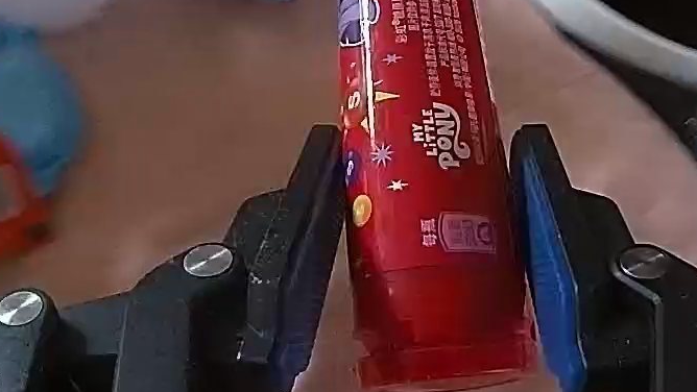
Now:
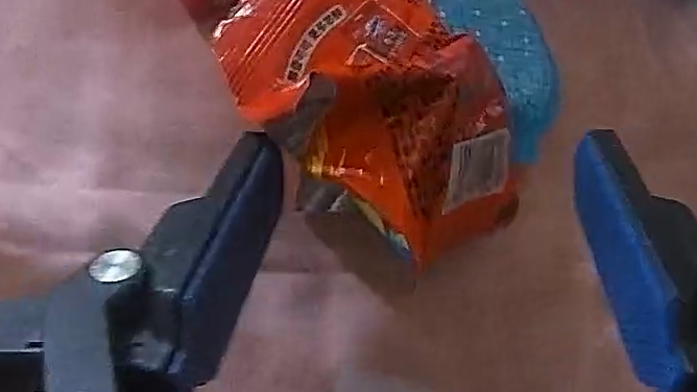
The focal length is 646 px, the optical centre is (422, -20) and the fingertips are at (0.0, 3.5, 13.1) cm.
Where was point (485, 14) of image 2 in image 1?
[15, 84]
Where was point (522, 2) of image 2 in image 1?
[52, 63]
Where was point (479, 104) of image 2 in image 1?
out of view
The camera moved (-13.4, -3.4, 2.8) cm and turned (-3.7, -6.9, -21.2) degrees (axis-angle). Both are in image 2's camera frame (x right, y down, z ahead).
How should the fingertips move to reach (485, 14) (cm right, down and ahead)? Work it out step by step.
Match in image 1: (15, 84)
Lens distortion: too large to triangulate
Estimated depth ≈ 17.0 cm
Right of the camera = (x - centre x) * depth / focal length = (485 - 422) * 17.0 / 646 = 1.7 cm
Down from the camera = (y - centre y) * depth / focal length = (14 - (-20)) * 17.0 / 646 = 0.9 cm
From the fingertips = (right, down, depth) - fingertips = (1.7, 0.9, 17.0) - (0.0, 3.5, 13.1) = (1.7, -2.6, 3.9) cm
Would closing now pinch that exact spot? no
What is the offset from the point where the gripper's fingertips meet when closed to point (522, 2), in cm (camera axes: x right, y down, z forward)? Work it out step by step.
Match in image 1: (52, 63)
Lens distortion: too large to triangulate
Estimated depth ≈ 18.4 cm
Right of the camera = (x - centre x) * depth / focal length = (522 - 422) * 18.4 / 646 = 2.8 cm
Down from the camera = (y - centre y) * depth / focal length = (2 - (-20)) * 18.4 / 646 = 0.6 cm
From the fingertips = (right, down, depth) - fingertips = (2.8, 0.6, 18.4) - (0.0, 3.5, 13.1) = (2.8, -2.9, 5.3) cm
Would closing now pinch that exact spot? no
